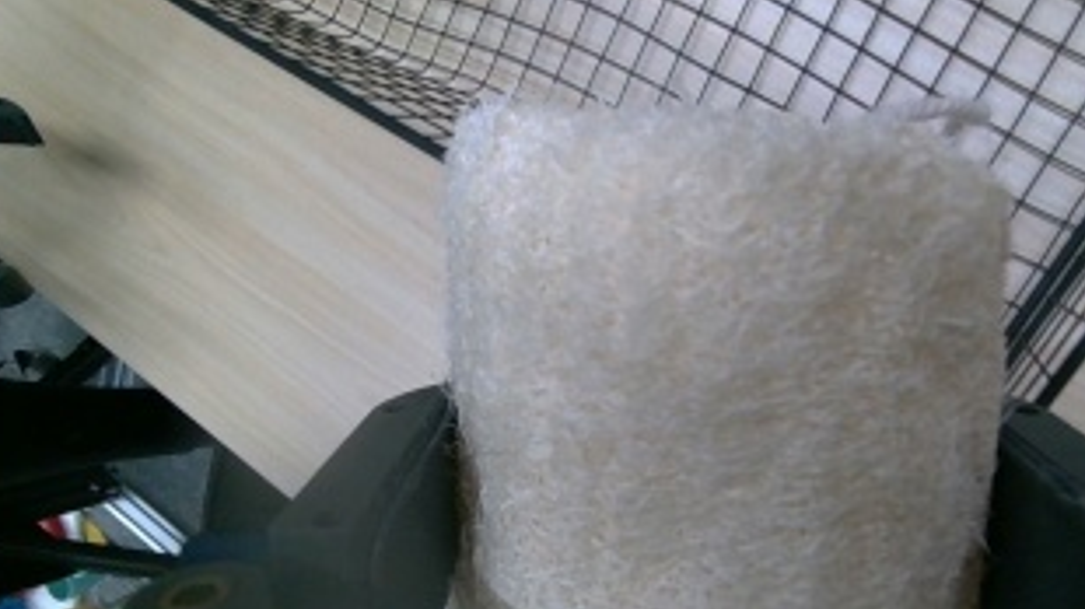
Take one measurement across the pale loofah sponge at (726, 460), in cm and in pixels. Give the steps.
True size: about 5.5 cm
Edges: (468, 456), (993, 466)
Size in pixels = sqrt((993 - 468)^2 + (466 - 456)^2) = 525 px
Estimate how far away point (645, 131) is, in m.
0.067
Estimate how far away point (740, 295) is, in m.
0.067
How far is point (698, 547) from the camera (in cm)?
7.3
